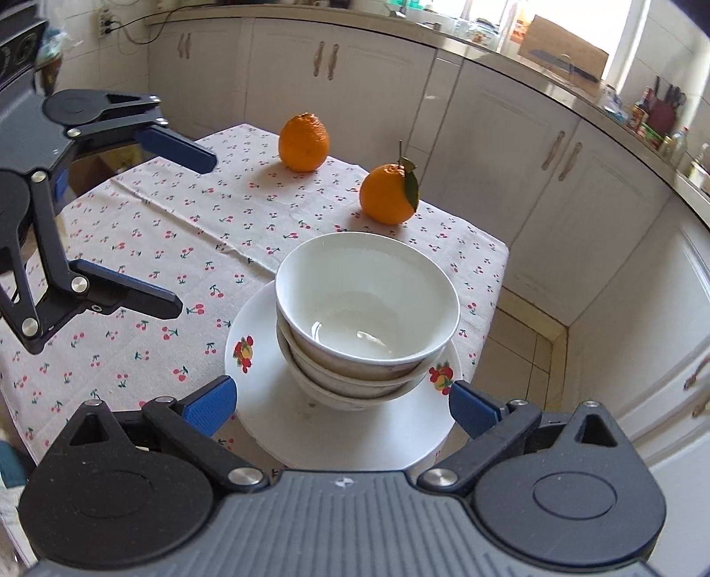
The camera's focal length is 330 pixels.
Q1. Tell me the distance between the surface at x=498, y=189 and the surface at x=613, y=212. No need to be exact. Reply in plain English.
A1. They're about 40 centimetres apart.

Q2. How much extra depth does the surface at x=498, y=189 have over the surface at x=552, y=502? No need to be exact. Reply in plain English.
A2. Approximately 90 centimetres.

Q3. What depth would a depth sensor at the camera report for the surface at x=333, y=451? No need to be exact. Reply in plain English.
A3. The depth is 21 centimetres.

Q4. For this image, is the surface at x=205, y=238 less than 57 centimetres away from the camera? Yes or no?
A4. yes

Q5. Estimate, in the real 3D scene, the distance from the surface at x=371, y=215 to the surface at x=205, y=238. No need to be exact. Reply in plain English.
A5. It's about 22 centimetres.

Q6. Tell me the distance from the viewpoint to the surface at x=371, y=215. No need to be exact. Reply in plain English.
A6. Roughly 44 centimetres.

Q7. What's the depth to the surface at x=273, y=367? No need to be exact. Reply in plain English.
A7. Roughly 25 centimetres.

